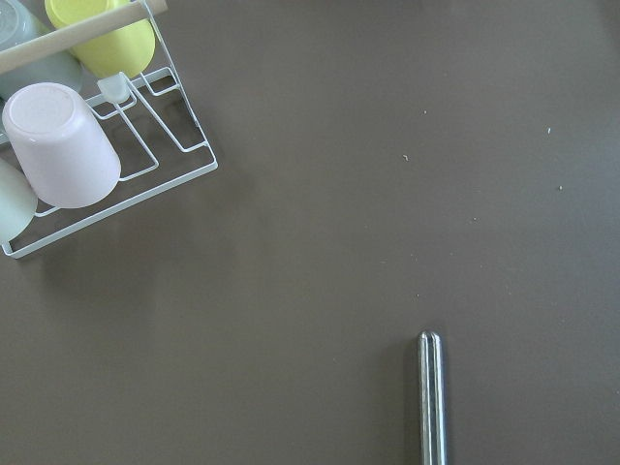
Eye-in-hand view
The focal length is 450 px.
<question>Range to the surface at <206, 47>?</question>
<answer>532 mm.</answer>
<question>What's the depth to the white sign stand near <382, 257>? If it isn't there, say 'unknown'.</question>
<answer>unknown</answer>
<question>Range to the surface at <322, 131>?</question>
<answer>It's roughly 511 mm from the lens.</answer>
